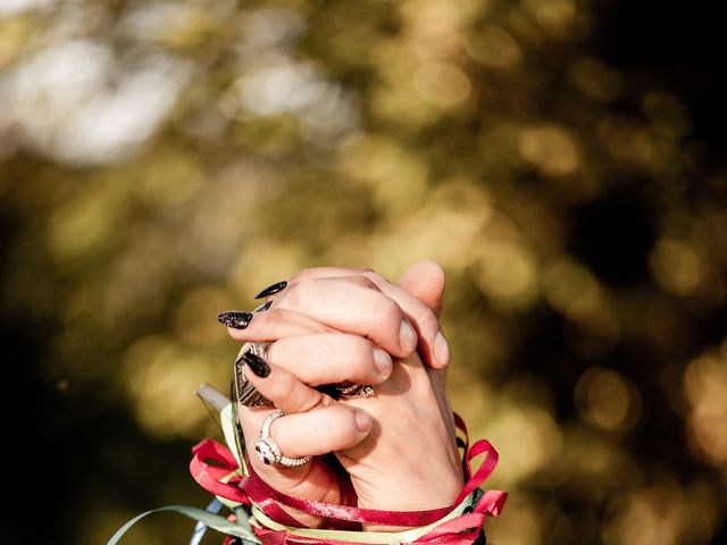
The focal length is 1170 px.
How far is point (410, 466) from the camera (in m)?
0.648
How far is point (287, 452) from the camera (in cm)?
60.2
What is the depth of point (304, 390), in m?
0.600
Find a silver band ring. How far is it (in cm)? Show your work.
Pixel: (242, 379)
Edge pixels: (249, 405), (250, 343)
Size in the image = √((250 − 249)² + (405 − 343)²) = 62 px
True size ≈ 3.3 cm
Depth = focal length × true size / size in the image = 1170 × 3.3 / 62 = 62.3 cm
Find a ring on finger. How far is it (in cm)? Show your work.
Pixel: (272, 446)
Edge pixels: (262, 421), (287, 467)
Size in the image = √((287 − 262)² + (467 − 421)²) = 52 px
True size ≈ 2.7 cm
Depth = focal length × true size / size in the image = 1170 × 2.7 / 52 = 60.8 cm
